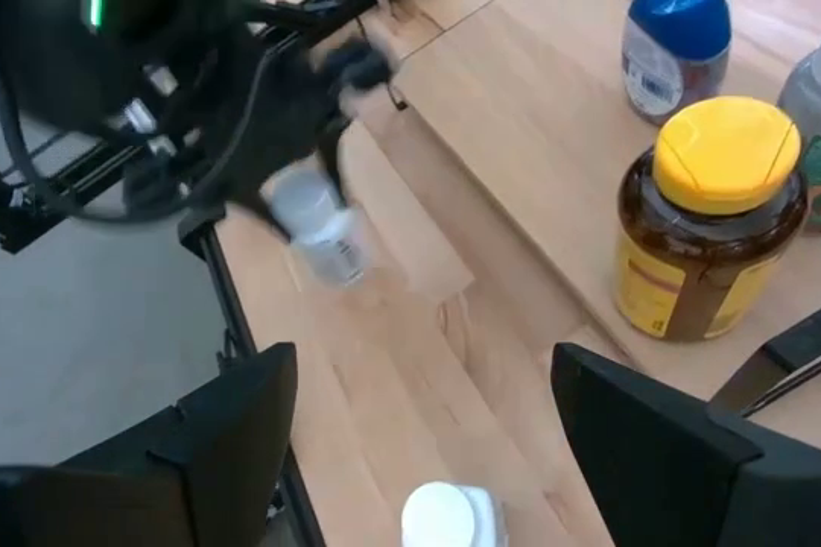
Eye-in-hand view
Prompt: Of the blue cap at x=686, y=23 or the small white bottle at x=321, y=225, which one would someone be wrong to call the one on the left in this photo?
a) the blue cap
b) the small white bottle
Response: a

Prompt: If a wiper moved rightward across the whole photo, which would it pass later, the small white bottle at x=321, y=225 or the round yellow cap at x=727, y=149?
a) the small white bottle
b) the round yellow cap
Response: b

Prompt: Would a student be correct in claiming the camera is closer to the small white bottle at x=321, y=225 than to the round yellow cap at x=727, y=149?
a) no
b) yes
Response: a

